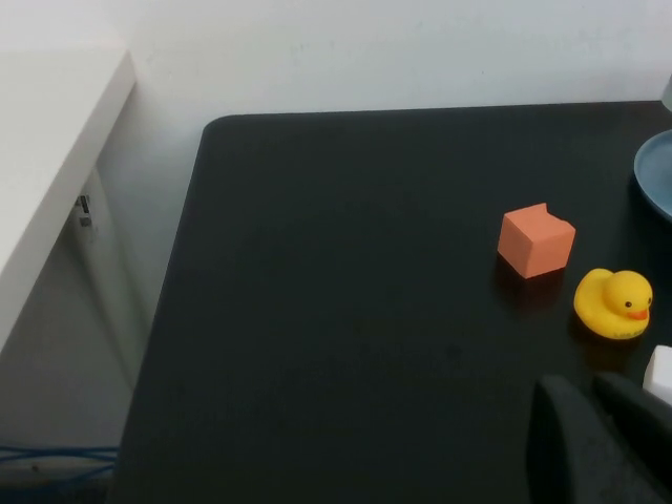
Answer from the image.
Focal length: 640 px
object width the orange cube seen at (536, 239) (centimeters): 6
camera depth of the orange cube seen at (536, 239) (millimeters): 472
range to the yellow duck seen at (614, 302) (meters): 0.43
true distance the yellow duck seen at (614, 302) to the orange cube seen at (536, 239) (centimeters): 7
